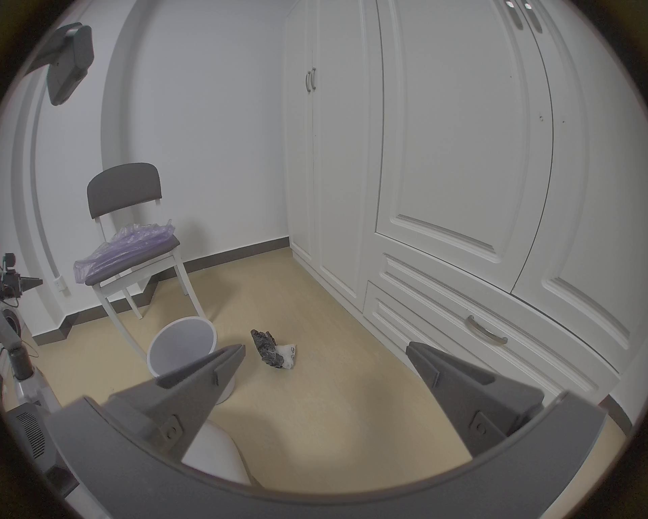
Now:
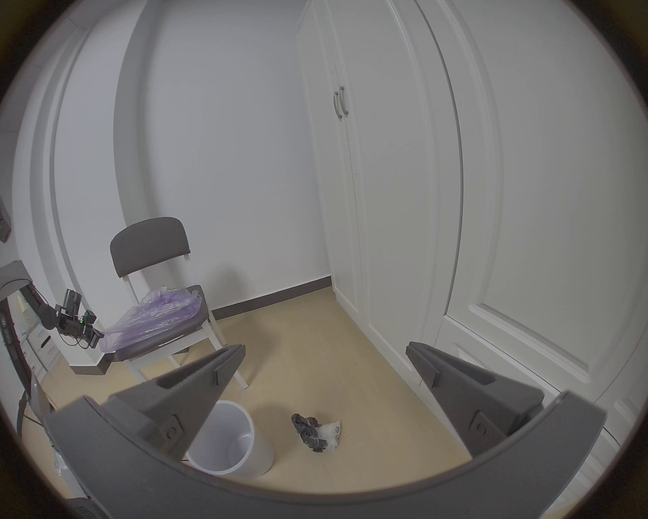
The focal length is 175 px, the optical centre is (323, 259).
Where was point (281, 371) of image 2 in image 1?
[241, 310]
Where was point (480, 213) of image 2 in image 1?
[393, 151]
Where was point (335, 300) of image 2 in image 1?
[292, 256]
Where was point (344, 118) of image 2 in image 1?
[312, 92]
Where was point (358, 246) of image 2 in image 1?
[313, 196]
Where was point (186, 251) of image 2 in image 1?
[158, 196]
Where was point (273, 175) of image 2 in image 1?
[243, 138]
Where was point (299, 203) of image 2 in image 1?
[265, 165]
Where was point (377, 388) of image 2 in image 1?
[328, 319]
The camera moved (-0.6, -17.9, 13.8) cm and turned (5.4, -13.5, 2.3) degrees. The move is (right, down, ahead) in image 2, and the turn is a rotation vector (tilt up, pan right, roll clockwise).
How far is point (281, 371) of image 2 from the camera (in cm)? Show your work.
Same point in image 1: (241, 310)
Lens distortion: too large to triangulate
Depth ≈ 74.0 cm
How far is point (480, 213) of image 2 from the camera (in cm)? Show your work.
Same point in image 1: (393, 151)
Lens distortion: too large to triangulate
Depth ≈ 23.3 cm
